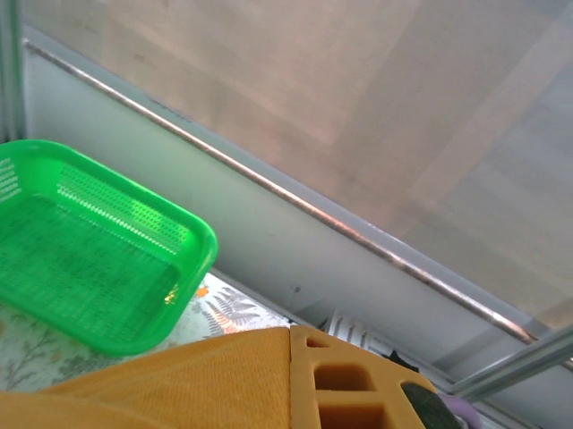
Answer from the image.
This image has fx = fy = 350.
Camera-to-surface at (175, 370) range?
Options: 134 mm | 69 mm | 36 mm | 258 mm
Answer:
69 mm
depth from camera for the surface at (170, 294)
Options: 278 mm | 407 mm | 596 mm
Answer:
596 mm
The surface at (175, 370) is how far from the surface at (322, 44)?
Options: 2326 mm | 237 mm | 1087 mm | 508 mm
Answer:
508 mm
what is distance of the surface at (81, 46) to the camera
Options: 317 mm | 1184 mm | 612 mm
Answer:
612 mm
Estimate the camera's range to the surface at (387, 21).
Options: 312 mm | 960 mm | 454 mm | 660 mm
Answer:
454 mm
